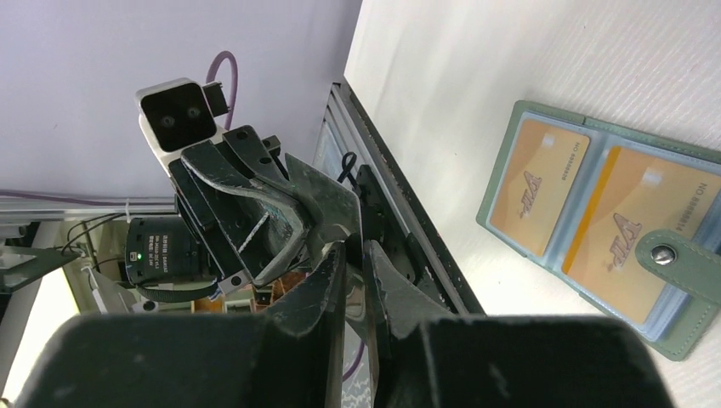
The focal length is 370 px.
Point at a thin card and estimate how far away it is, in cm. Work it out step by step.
Pixel: (549, 149)
Opposite edges: (513, 239), (557, 128)
Size in the image = √((557 − 513)² + (239 − 128)²) = 119 px
Actual size ≈ 8.4 cm
Depth = focal length × actual size / size in the image = 370 × 8.4 / 119 = 26.1 cm
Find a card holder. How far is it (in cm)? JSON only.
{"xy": [672, 314], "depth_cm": 18.5}
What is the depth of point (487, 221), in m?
0.30
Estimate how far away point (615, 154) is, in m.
0.21
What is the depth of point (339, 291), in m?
0.10
